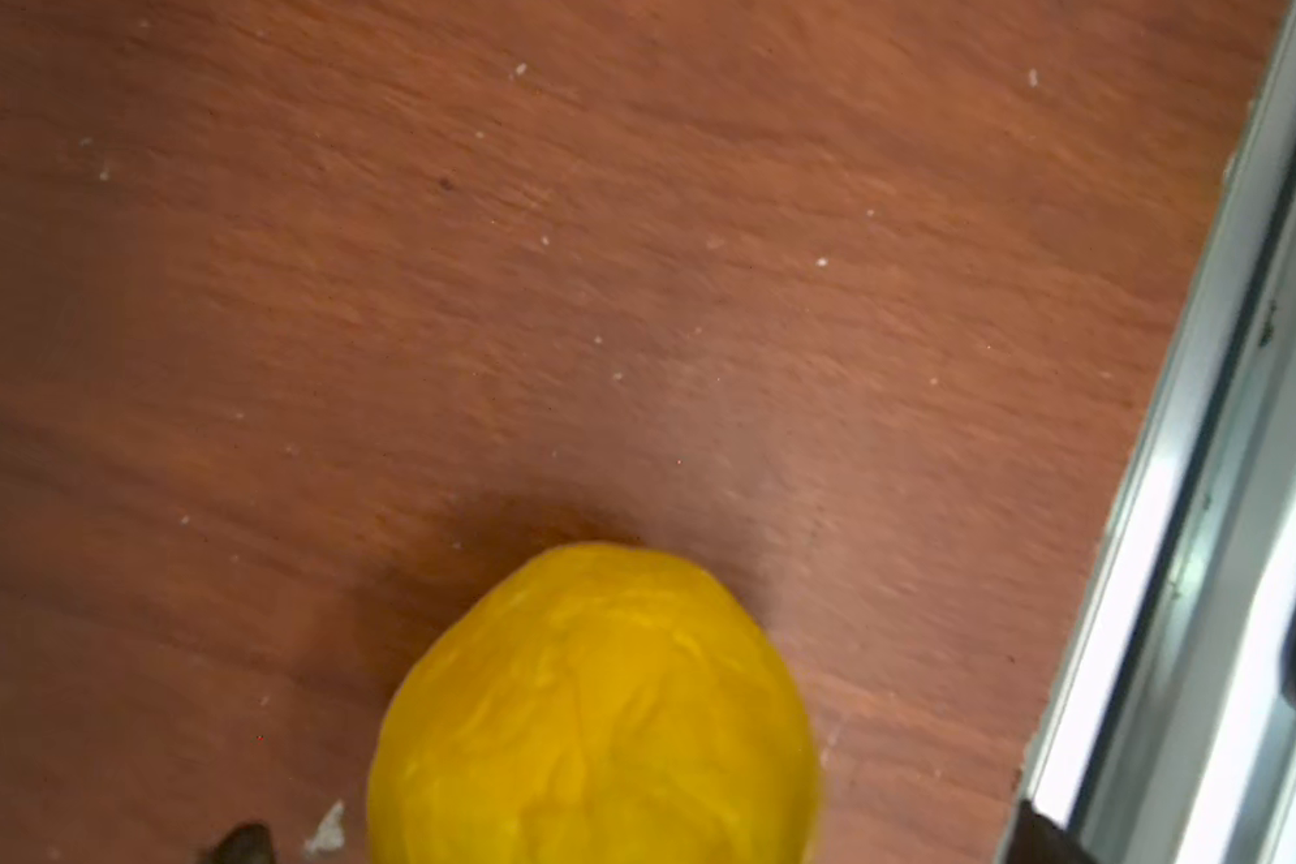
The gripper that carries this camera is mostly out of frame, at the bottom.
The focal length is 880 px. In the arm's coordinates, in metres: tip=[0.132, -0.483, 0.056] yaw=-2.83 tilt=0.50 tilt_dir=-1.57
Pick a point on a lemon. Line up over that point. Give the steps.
Lemon: pixel (593, 765)
Going straight down, the gripper lands at: (636, 841)
Offset right in the image ≈ -0.004 m
Offset up in the image ≈ 0.007 m
Image right, in the arm's axes = (cos(yaw), sin(yaw)) = (cos(-2.83), sin(-2.83)) = (-0.952, -0.307)
Image up, in the arm's axes = (-sin(yaw), cos(yaw)) = (0.307, -0.952)
Move = offset right × image right + offset up × image up = -0.004 × (-0.952, -0.307) + 0.007 × (0.307, -0.952) = (0.006, -0.005) m
Goal = tip + move = (0.132, -0.483) + (0.006, -0.005) = (0.138, -0.488) m
Distance to move = √(0.006² + (-0.005)²) = 0.008 m
Already lined up (within 0.02 m)? 0.008 < 0.02, so yes
